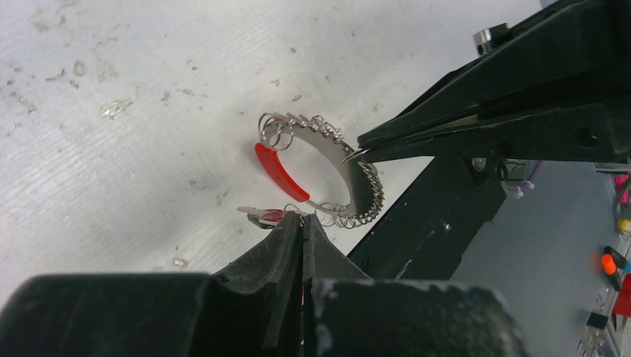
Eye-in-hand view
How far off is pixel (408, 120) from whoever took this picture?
17.1 centimeters
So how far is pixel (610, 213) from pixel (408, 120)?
78.6 centimeters
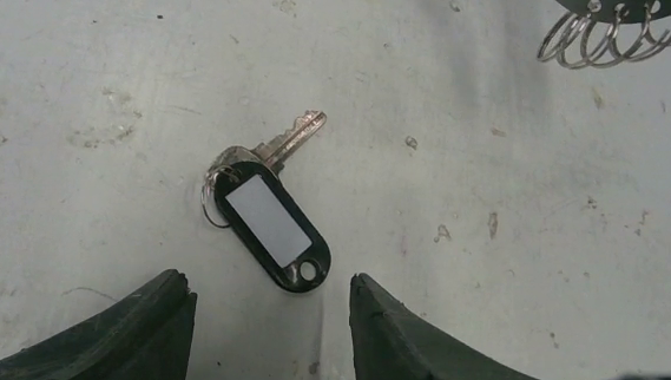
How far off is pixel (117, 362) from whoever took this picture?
8.1 centimeters
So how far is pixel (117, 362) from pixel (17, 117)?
10.7 centimeters
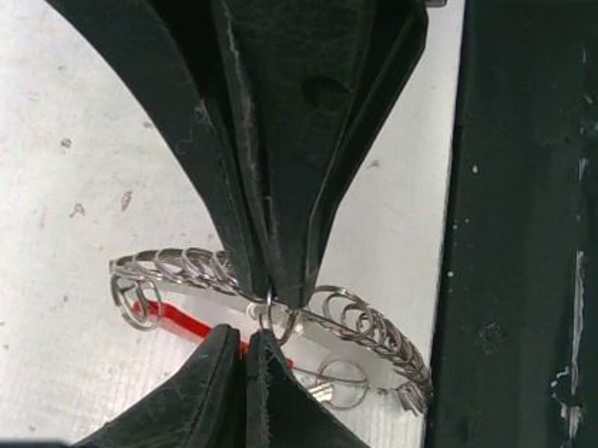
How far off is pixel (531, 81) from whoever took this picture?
33.9 centimeters
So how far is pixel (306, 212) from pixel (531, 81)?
25.2 centimeters
